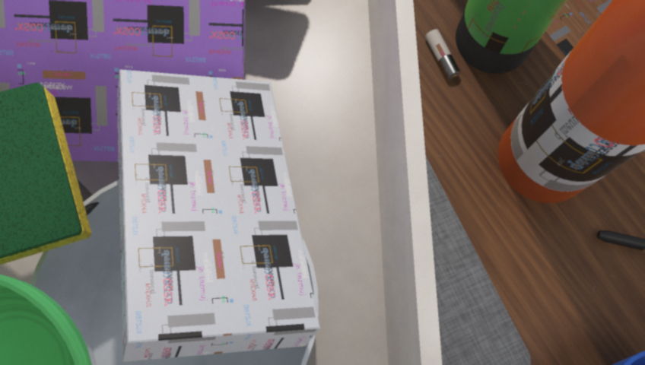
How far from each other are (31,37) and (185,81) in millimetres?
142

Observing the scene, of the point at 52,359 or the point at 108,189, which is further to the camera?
the point at 108,189

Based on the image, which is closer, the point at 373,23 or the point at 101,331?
the point at 101,331

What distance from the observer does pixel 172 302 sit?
0.342m

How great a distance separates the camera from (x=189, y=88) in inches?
17.15

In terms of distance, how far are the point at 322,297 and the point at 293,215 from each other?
0.514 ft

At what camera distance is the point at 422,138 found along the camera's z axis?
402 mm

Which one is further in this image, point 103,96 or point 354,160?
point 354,160

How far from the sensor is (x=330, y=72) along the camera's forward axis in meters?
0.599

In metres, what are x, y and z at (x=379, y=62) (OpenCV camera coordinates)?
(0.050, -0.105, 0.538)

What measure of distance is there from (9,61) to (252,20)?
23.1cm

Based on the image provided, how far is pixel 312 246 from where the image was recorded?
549 mm

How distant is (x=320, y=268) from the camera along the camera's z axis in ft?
1.784

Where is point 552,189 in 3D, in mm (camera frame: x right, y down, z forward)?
(199, 6, 530)

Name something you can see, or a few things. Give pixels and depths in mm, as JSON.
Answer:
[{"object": "battery", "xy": [443, 54], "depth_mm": 594}]

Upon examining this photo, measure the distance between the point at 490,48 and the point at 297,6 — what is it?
195 millimetres

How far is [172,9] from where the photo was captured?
1.589ft

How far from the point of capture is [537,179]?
52.5 centimetres
